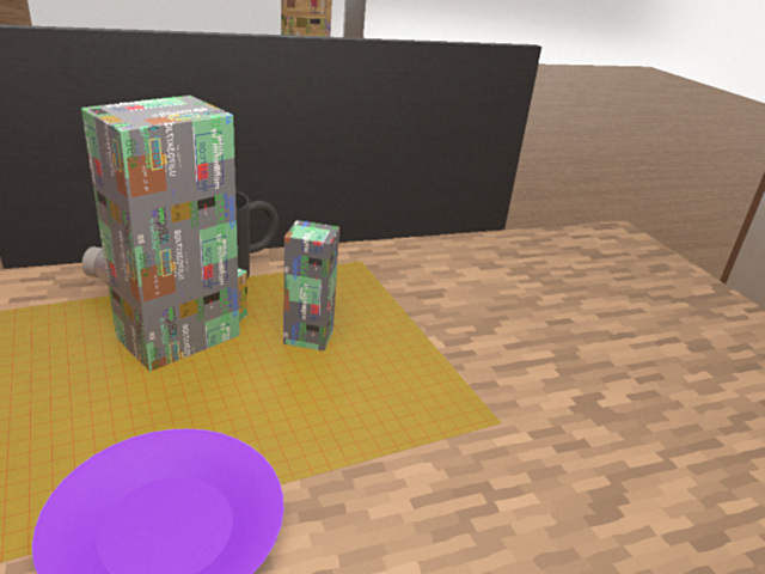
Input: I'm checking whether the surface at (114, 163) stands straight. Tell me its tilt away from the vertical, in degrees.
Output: 0
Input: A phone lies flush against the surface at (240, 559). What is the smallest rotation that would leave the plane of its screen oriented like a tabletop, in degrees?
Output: 26
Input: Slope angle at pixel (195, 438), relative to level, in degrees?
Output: 24
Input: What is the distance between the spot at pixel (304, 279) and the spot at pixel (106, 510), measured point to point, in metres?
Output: 0.234
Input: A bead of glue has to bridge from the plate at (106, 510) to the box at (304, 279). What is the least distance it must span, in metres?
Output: 0.143
